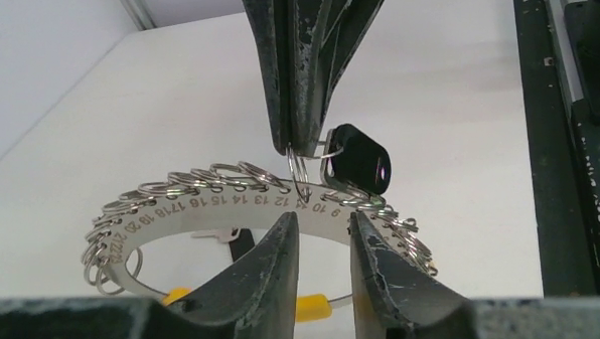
The surface at (x=84, y=180) is how far from the camera? Measure in cm. Format: JSON

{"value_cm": 54}

Taking depth into account, what's the distance between the surface at (x=159, y=101) and the surface at (x=160, y=286)? Measure in cm. Format: JSON

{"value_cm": 32}

Which is nearer to the camera, would you say: the surface at (x=159, y=101) or the surface at (x=572, y=35)? Format: JSON

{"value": "surface at (x=572, y=35)"}

What's the depth to the surface at (x=285, y=144)? Measure in cm. Format: JSON

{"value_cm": 15}

Please estimate how far the surface at (x=285, y=144) lies from the surface at (x=406, y=103). Measure in cm. Format: JSON

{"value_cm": 32}

